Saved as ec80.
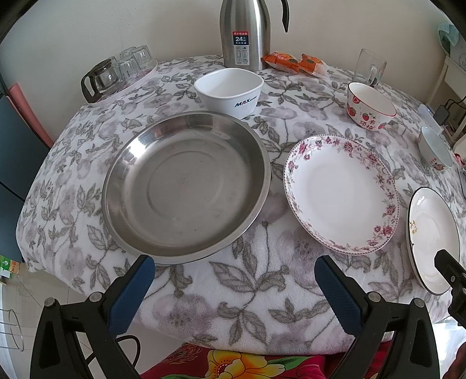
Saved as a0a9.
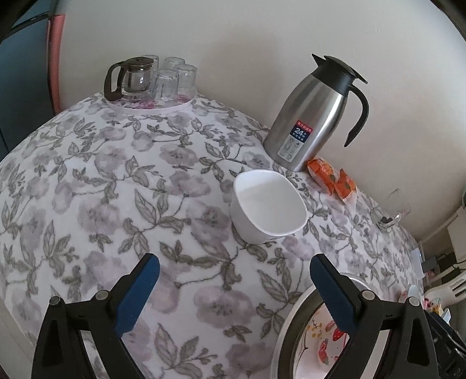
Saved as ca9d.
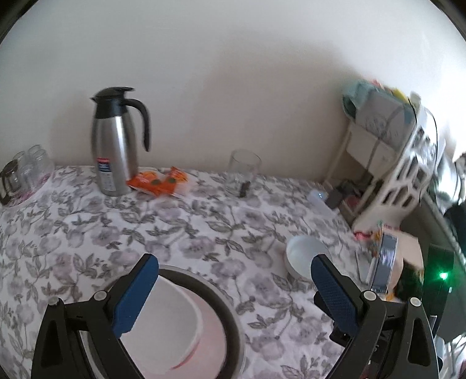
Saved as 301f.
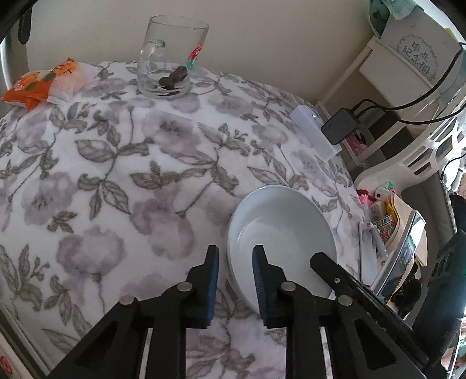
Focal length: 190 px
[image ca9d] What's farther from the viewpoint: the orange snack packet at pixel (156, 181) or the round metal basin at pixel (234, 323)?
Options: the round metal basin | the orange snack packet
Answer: the orange snack packet
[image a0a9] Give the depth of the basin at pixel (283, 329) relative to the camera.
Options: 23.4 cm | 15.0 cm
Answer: 15.0 cm
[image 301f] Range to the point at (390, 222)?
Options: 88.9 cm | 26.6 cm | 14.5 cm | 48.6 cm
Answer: 26.6 cm
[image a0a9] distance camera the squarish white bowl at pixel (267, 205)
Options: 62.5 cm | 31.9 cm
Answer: 31.9 cm
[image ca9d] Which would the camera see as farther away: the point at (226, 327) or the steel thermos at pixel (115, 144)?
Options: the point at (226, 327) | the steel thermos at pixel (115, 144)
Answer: the steel thermos at pixel (115, 144)
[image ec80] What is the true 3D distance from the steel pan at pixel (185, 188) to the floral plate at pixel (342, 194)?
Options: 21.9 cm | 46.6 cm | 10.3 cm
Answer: 21.9 cm
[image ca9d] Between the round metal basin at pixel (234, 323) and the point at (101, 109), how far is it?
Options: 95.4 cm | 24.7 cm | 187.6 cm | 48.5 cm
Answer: 48.5 cm
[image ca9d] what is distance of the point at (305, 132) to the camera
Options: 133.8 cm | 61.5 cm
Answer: 61.5 cm
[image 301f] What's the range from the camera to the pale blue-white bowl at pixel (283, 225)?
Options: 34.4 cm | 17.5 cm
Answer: 17.5 cm
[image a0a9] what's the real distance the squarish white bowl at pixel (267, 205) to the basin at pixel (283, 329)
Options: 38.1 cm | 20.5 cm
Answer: 20.5 cm
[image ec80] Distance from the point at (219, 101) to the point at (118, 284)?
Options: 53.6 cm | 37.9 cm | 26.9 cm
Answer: 26.9 cm
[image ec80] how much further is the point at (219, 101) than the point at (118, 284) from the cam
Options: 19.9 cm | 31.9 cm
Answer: 19.9 cm
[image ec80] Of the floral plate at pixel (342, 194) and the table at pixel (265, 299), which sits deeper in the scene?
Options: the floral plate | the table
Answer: the floral plate
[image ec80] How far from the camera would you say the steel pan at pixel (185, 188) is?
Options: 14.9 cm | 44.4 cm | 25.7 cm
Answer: 25.7 cm
